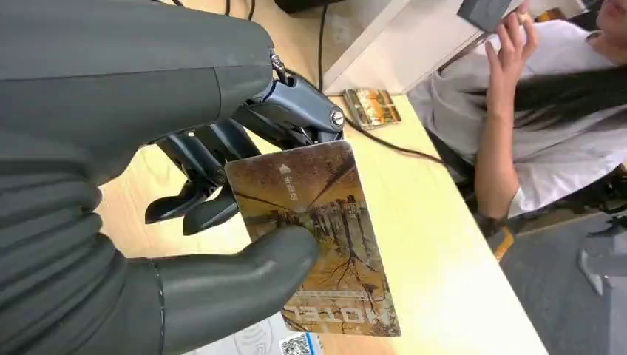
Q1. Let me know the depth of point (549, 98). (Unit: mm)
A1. In camera coordinates, point (549, 98) has a depth of 580 mm.

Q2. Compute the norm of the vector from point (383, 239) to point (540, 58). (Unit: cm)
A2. Measured in 3D, the distance from point (383, 239) to point (540, 58) is 49.0 cm.

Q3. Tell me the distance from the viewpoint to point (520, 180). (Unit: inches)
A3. Point (520, 180) sits 24.3 in from the camera.

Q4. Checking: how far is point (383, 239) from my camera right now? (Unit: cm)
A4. The depth of point (383, 239) is 38.9 cm.

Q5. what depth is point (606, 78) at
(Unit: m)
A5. Point (606, 78) lies at roughly 0.524 m from the camera.

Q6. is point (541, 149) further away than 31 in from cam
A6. no

